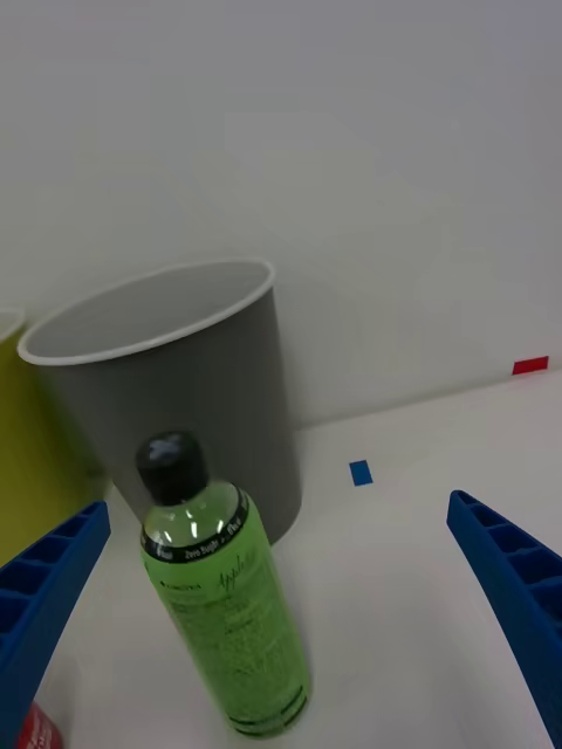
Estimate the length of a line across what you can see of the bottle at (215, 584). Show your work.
Actual span ≈ 5.8 cm
Edge pixels: (163, 603), (273, 564)
Span in pixels = √((273 - 163)² + (603 - 564)²) = 117 px
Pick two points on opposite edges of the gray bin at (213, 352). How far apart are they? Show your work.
Actual span ≈ 16.2 cm
Edge pixels: (77, 421), (285, 396)
Span in pixels = √((285 - 77)² + (421 - 396)²) = 209 px
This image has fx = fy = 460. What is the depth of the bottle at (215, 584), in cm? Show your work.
Distance from the camera = focal length × actual span / span in pixels = 460 × 5.8 / 117 = 22.8 cm
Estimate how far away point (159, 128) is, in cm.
39.1
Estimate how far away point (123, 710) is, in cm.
31.5
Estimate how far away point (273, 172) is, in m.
0.419
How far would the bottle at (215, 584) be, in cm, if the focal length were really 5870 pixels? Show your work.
Distance from the camera = focal length × actual span / span in pixels = 5870 × 5.8 / 117 = 291.0 cm
